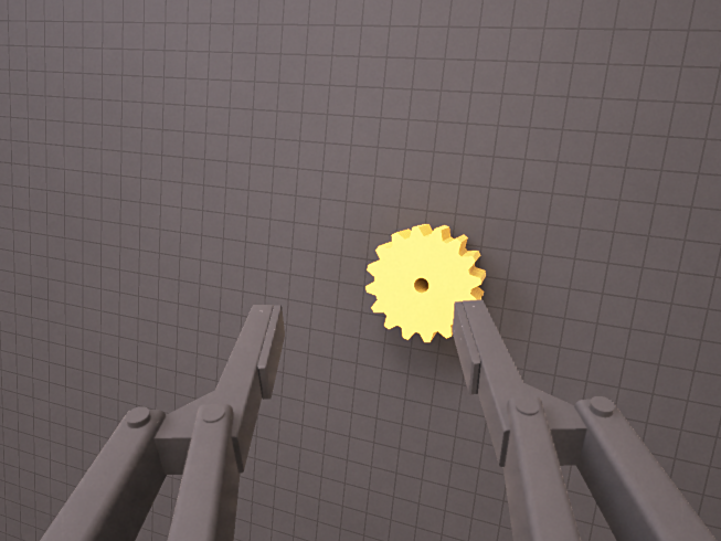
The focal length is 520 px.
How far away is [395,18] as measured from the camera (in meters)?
0.234

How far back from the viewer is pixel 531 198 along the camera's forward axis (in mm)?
226

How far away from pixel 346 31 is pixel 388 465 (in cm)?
21.2

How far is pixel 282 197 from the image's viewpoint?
0.263m

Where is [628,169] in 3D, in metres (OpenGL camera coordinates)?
(0.110, 0.042, -0.213)

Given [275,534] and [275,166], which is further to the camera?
[275,534]

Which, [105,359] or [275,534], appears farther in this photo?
[105,359]

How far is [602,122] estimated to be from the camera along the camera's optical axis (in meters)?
0.213

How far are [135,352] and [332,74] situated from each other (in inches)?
7.62

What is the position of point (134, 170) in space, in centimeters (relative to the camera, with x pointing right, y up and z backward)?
(-12.4, 5.5, -28.9)

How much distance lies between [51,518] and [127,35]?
30.8 cm

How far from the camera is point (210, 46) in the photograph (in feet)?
0.867

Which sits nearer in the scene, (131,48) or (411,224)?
(411,224)

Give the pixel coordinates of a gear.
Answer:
[412,292]

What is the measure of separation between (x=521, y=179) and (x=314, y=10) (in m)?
0.125

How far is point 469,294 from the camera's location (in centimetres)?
21.7

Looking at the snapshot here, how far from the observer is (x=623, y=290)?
220mm

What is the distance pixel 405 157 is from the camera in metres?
0.241
